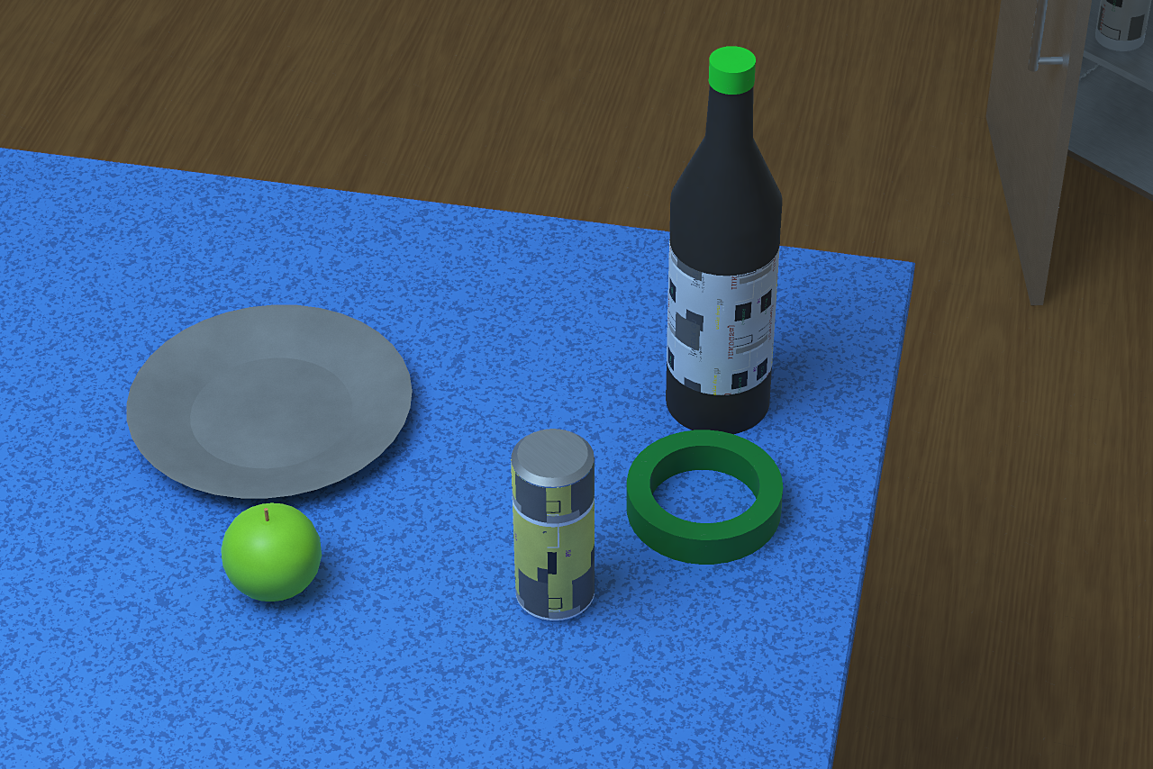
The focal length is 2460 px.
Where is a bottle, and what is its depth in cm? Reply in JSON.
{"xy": [723, 264], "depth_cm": 165.8}
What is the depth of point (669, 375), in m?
1.762
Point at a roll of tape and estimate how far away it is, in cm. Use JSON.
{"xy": [696, 535], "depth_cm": 166.0}
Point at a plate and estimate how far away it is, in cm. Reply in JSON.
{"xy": [268, 402], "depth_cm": 179.0}
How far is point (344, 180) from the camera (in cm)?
299.5
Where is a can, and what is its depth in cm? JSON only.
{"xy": [553, 523], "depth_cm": 156.8}
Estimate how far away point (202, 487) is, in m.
1.705
